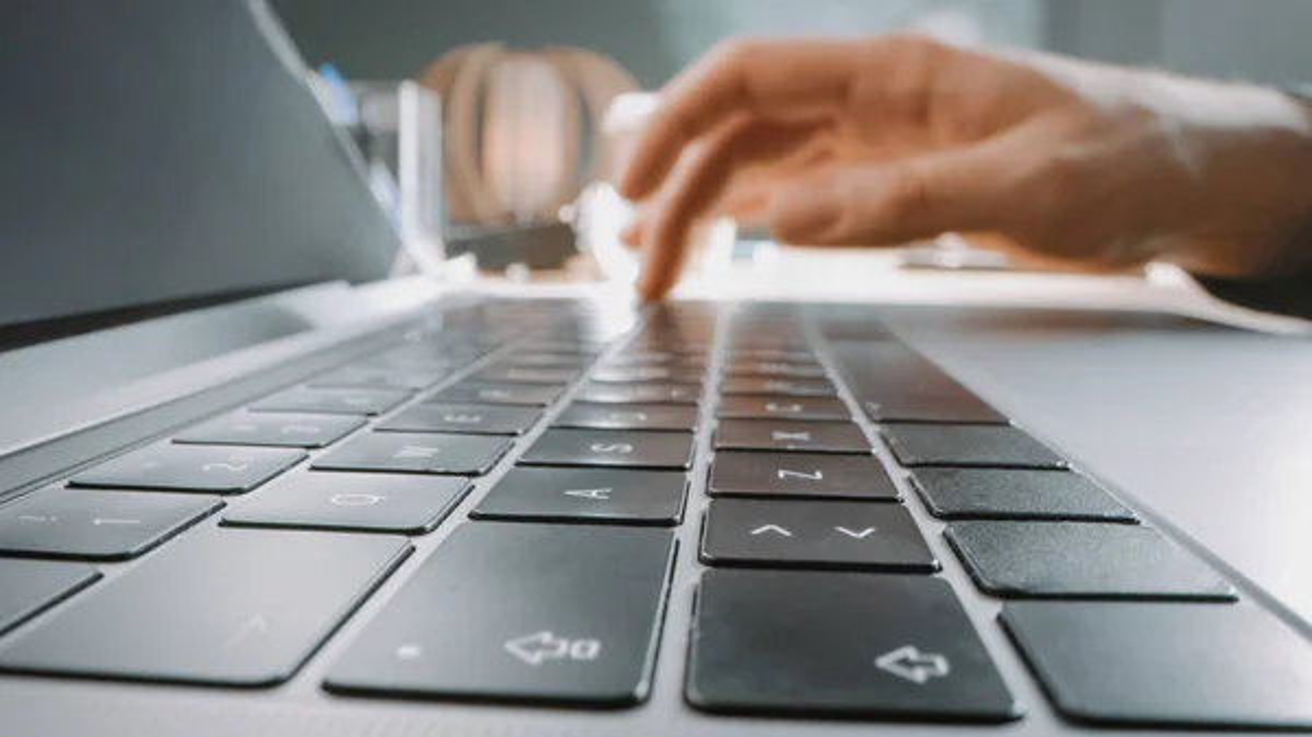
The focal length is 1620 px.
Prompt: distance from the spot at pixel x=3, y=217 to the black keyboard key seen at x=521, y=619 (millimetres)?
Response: 68 mm.

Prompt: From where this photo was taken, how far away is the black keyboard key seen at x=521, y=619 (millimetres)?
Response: 88 mm.

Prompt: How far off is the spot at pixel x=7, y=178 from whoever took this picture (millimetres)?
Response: 131 mm.

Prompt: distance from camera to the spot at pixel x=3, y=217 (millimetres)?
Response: 131 mm.

